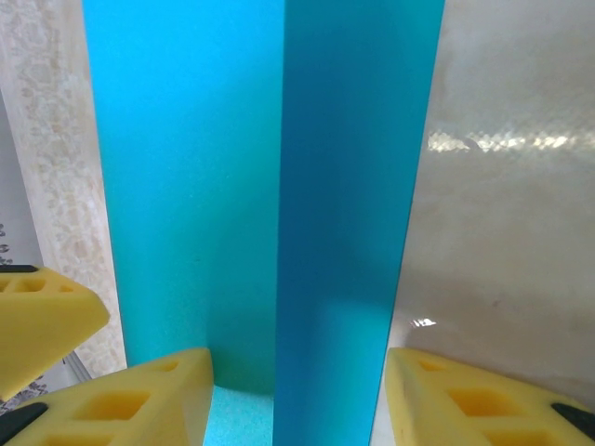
**Question:** Say the depth of the surface at (592,229). I need it in centimetres. Leave out the unit.
**Answer:** 6.0

**Question:** The surface at (416,98) is how far from the camera in centimetres? Leave out the unit.
**Answer:** 7.3

**Question:** Which is at a greater distance from the camera, the surface at (558,371) or the surface at (72,45)?
**Answer:** surface at (72,45)

**Question:** how far away is the surface at (447,229) from the camera in this shot
I need it in centimetres. Leave out the unit.
**Answer:** 7.8

**Question:** Depth estimate for the surface at (470,144), please. I need it in centimetres. Leave out the unit.
**Answer:** 7.1

**Question:** Work out how far the surface at (592,229) is from the surface at (72,45). I need it in centimetres. Leave out the unit.
**Answer:** 28.6

